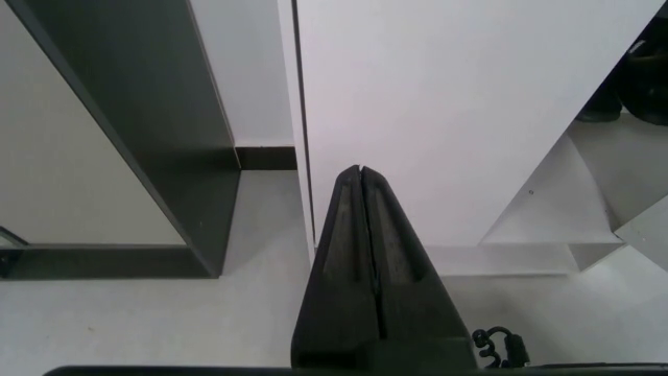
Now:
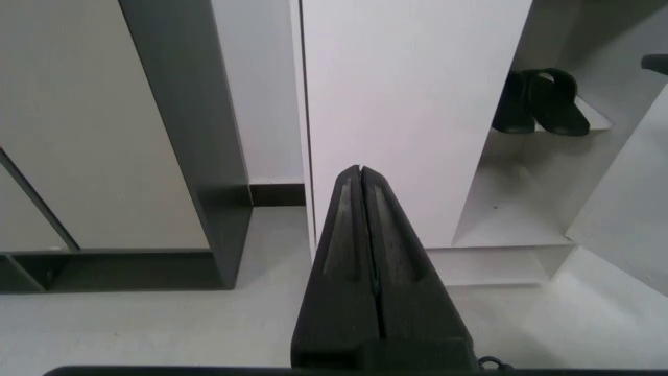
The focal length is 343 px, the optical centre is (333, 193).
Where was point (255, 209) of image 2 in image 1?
[243, 173]
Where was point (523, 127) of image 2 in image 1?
[605, 114]
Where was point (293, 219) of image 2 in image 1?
[289, 187]
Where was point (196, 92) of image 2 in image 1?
[147, 48]
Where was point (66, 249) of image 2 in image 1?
[10, 245]
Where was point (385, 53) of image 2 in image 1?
[435, 16]
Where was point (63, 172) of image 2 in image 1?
out of view
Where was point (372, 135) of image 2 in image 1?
[397, 130]
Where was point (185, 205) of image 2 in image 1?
[148, 202]
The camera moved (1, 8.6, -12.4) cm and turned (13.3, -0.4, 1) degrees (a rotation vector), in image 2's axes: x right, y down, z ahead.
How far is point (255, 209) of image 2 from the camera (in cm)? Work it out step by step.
In image 1: (243, 173)
Lens distortion: small
Without the rotation = (243, 173) rotated by (-13.3, 0.4, -1) degrees = (245, 255)
Shift in y = 255 - 209 = 46 px
Pixels from centre = 255 - 193 = 62 px
Depth = (focal length * move down - pixels from centre * move ahead) / shift = (343 * 8.6 - 62 * (-12.4)) / 46 = (2949.8 - (-768.8)) / 46 = 3718.6 / 46 = 80.8 cm
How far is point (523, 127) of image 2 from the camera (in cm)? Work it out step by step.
In image 1: (605, 114)
Lens distortion: small
Without the rotation = (605, 114) rotated by (-13.3, 0.4, -1) degrees = (601, 190)
Shift in x = 601 - 523 = 78 px
Pixels from centre = 601 - 333 = 268 px
Depth = (focal length * move right - pixels from centre * move ahead) / shift = (343 * 1 - 268 * (-12.4)) / 78 = (343 - (-3323.2)) / 78 = 3666.2 / 78 = 47.0 cm
